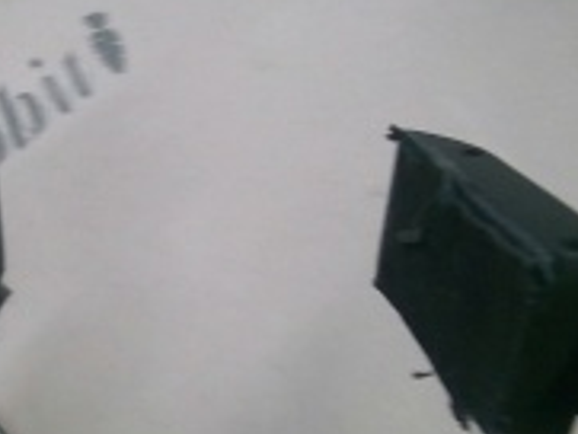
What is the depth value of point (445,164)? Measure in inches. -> 4.1in.
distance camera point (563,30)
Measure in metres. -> 0.264m.
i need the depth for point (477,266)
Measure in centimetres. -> 9.5cm.
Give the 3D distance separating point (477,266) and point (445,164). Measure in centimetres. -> 1.8cm.
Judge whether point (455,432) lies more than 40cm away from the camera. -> Nope.
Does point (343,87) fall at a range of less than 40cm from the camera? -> Yep.
